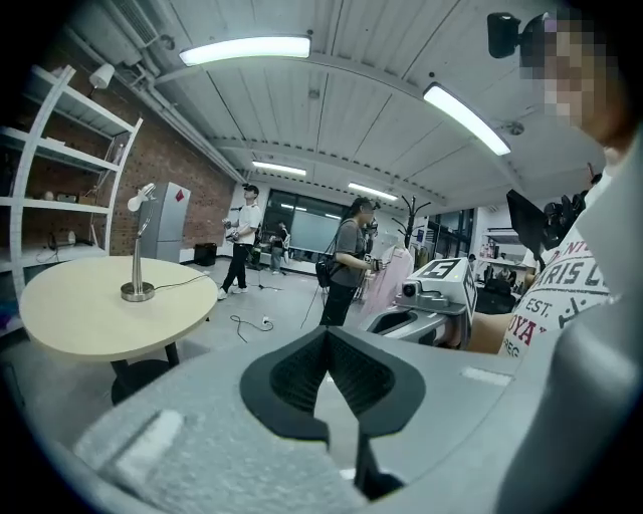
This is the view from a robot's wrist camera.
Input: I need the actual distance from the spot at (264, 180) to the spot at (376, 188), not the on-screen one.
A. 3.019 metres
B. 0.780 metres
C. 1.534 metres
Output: A. 3.019 metres
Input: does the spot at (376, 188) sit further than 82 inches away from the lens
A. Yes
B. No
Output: A. Yes
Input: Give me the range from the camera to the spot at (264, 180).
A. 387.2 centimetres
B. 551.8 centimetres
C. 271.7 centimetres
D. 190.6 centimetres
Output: A. 387.2 centimetres
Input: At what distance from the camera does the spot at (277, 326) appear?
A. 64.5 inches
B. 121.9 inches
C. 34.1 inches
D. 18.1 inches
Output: A. 64.5 inches
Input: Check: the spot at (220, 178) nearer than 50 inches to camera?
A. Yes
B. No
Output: B. No
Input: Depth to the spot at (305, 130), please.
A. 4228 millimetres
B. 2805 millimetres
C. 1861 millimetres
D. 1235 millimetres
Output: C. 1861 millimetres
